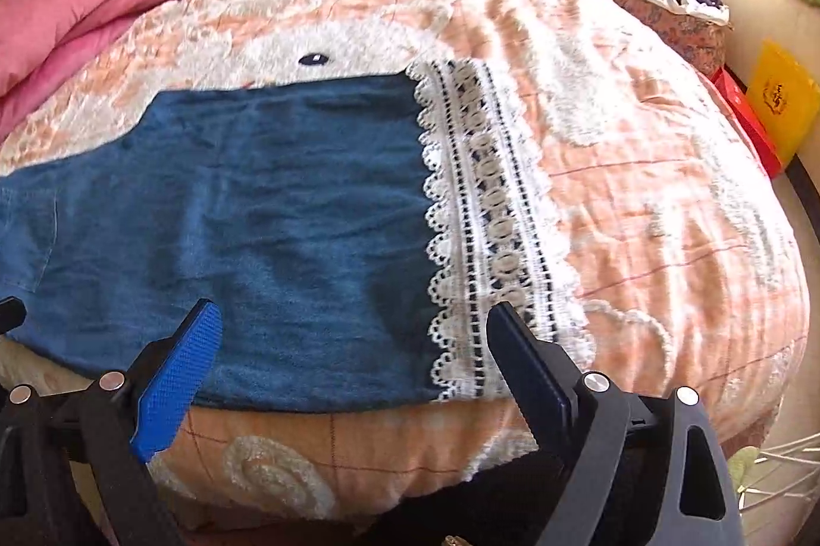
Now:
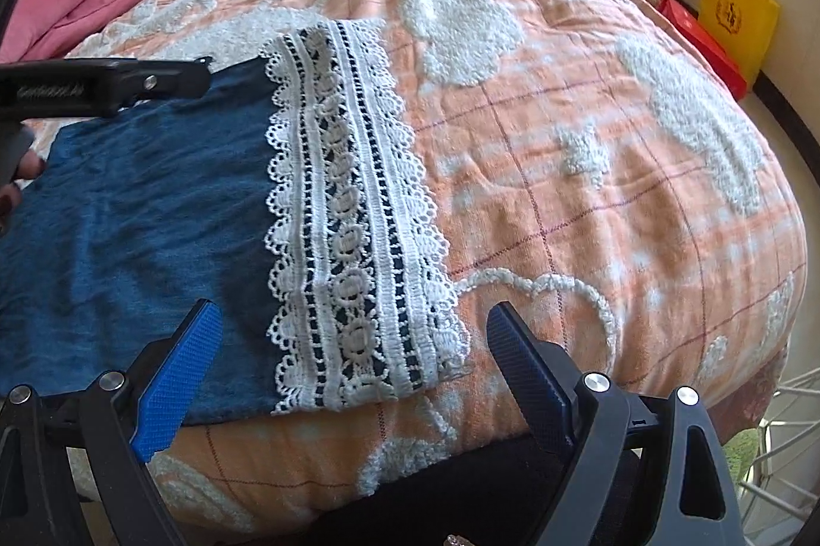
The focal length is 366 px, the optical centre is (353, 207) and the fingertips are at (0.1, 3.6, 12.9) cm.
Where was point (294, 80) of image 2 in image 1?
[439, 107]
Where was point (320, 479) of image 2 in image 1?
[433, 465]
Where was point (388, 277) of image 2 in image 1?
[542, 296]
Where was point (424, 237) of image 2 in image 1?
[563, 268]
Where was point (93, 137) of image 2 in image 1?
[198, 108]
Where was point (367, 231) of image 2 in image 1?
[523, 257]
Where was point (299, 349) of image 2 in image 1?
[457, 348]
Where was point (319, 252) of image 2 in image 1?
[480, 268]
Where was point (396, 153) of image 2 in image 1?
[538, 196]
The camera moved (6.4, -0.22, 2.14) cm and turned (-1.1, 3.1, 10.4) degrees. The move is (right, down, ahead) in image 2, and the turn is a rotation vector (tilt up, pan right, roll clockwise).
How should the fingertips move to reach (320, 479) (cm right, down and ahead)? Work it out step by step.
In image 1: (433, 465)
Lens distortion: too large to triangulate
Estimated depth ≈ 11.8 cm
Right of the camera ≈ -1.4 cm
Down from the camera ≈ 11.1 cm
From the fingertips = (right, down, depth) − fingertips = (-1.4, 11.1, 11.8) − (0.1, 3.6, 12.9) = (-1.5, 7.5, -1.1) cm
Between the fingers? no
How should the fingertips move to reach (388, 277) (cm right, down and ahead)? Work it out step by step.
In image 1: (542, 296)
Lens distortion: too large to triangulate
Estimated depth ≈ 11.6 cm
Right of the camera = (x − centre x) × depth ÷ focal length = (388 − 353) × 11.6 ÷ 366 = 1.1 cm
Down from the camera = (y − centre y) × depth ÷ focal length = (277 − 207) × 11.6 ÷ 366 = 2.2 cm
From the fingertips = (right, down, depth) − fingertips = (1.1, 2.2, 11.6) − (0.1, 3.6, 12.9) = (1.0, -1.4, -1.3) cm
Between the fingers? maybe
